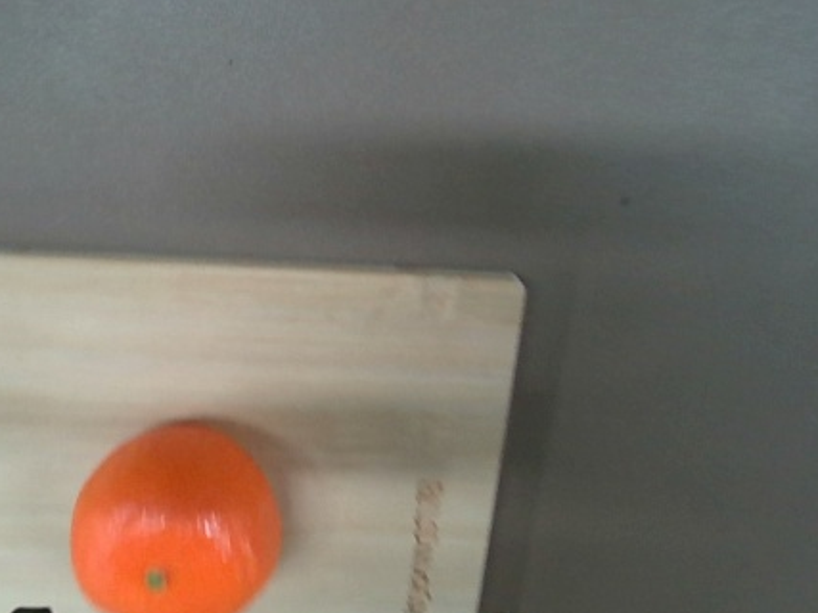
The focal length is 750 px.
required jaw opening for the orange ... 7.4 centimeters.
